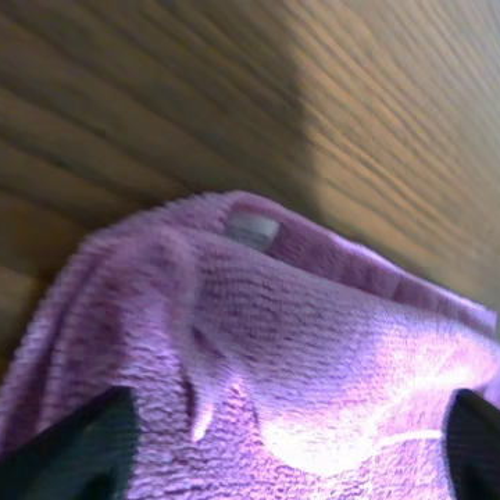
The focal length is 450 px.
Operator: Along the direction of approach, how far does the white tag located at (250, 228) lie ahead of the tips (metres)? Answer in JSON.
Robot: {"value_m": 0.055}
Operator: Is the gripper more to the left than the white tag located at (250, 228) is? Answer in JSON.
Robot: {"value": false}
